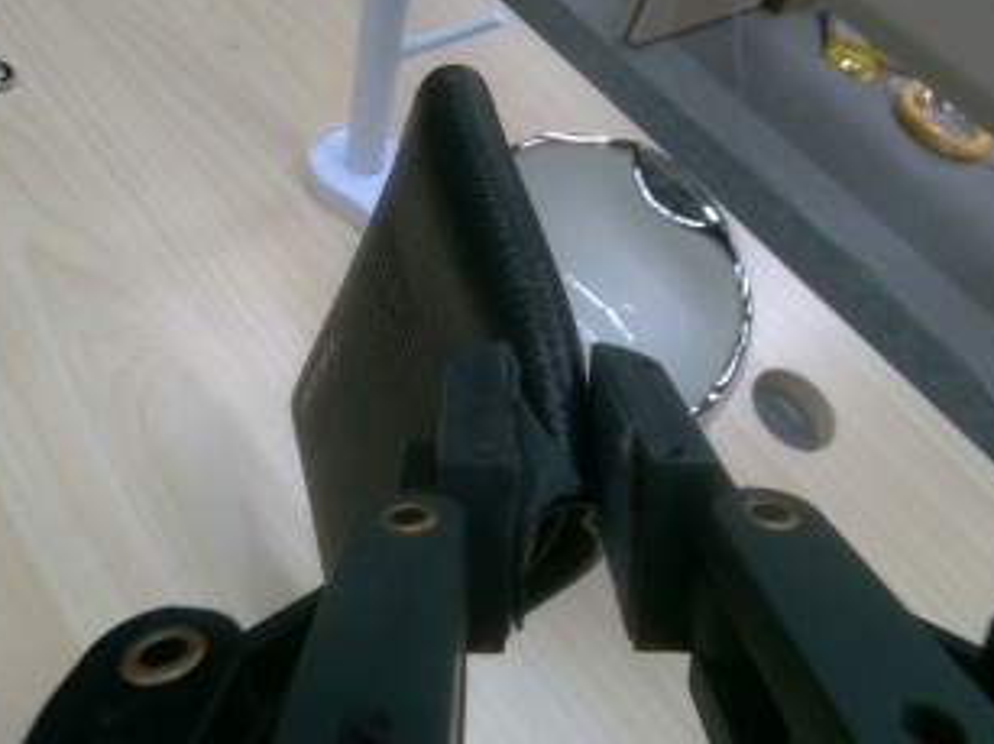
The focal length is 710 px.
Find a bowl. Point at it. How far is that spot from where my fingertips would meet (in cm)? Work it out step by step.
Where the fingertips would meet: at (539, 396), depth ≈ 11.2 cm
Bowl: at (665, 276), depth ≈ 27.8 cm
Ahead = object depth − fingertip depth = 27.8 − 11.2 = 16.6 cm
Right of the fingertips ≈ 6.3 cm
Down from the fingertips ≈ -3.8 cm
Distance = √(ahead² + right² + down²) = √(16.6² + 6.3² + (-3.8)²) = 18.2 cm
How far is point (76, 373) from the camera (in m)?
0.28
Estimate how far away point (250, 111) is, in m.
0.38
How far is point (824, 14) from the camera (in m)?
2.15
